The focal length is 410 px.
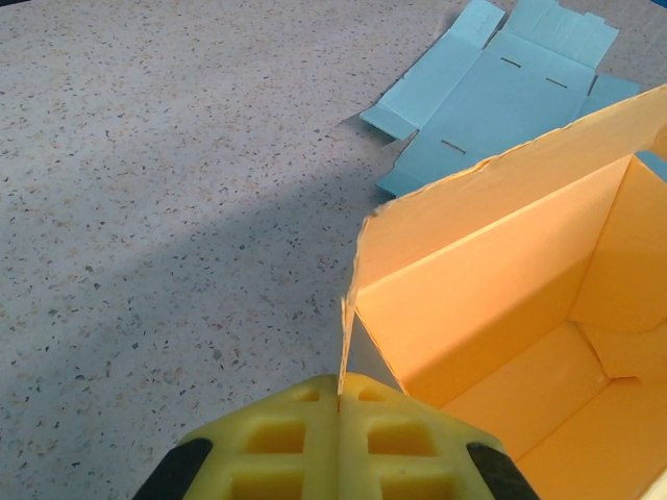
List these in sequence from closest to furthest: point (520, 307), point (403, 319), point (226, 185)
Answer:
point (403, 319) < point (520, 307) < point (226, 185)

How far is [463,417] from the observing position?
0.18m

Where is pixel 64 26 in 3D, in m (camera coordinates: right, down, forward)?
(-0.215, -0.178, 0.320)

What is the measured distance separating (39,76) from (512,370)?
0.36 metres

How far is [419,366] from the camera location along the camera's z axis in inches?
6.07

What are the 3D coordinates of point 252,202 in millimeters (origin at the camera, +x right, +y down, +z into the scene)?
(-49, -29, 249)

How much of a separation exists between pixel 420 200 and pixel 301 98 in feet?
0.80

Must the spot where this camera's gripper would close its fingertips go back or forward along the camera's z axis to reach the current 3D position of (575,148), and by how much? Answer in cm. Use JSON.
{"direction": "forward", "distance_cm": 3.1}

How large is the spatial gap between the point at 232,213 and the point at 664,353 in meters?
0.23

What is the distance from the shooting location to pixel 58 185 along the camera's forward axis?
0.24m

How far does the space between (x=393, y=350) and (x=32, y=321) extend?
0.17 meters

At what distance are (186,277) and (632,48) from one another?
49.4 cm

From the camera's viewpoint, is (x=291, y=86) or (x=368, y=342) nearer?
(x=368, y=342)

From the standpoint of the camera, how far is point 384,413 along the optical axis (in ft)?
0.24

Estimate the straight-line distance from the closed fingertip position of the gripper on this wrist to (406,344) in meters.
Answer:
0.05

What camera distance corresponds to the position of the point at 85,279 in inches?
8.20

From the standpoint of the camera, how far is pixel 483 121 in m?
0.32

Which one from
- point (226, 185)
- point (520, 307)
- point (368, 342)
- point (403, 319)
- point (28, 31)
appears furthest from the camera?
point (28, 31)

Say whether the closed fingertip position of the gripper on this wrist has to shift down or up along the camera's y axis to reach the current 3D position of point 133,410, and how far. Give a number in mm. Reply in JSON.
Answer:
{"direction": "down", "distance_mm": 37}

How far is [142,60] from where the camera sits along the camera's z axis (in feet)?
1.01

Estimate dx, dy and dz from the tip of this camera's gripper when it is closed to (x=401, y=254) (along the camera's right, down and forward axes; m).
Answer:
(0.017, -0.033, 0.017)

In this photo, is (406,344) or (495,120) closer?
(406,344)

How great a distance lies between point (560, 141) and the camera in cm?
11.4

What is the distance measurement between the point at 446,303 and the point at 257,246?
0.12 m

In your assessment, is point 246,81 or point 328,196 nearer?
point 328,196

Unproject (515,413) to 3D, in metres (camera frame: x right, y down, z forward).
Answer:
(0.086, 0.077, 0.189)

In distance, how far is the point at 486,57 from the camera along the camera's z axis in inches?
14.53
